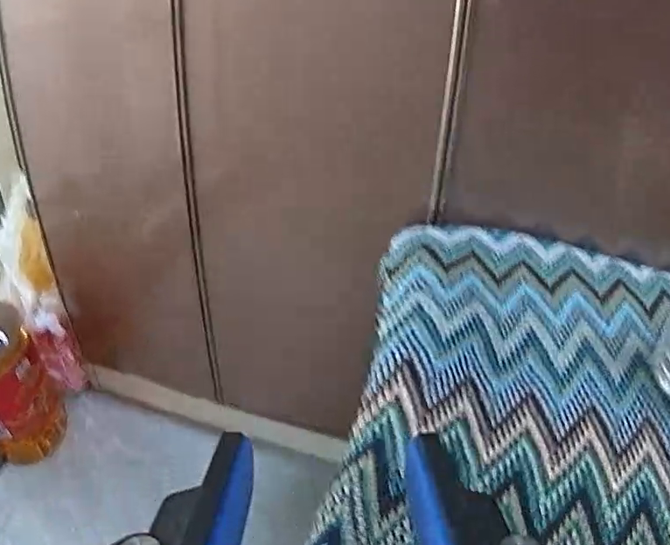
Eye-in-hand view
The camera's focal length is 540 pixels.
Quick sanity check: pixel (63, 282) more than 1000 millimeters out from the camera? Answer yes or no.
No
Quick sanity check: pixel (355, 536) more than 100 millimeters out from the camera? Answer yes or no.
Yes
Quick sanity check: pixel (46, 59) more than 300 millimeters out from the camera? Answer yes or no.
Yes
Quick sanity check: pixel (369, 516) more than 100 millimeters out from the camera? Answer yes or no.
Yes
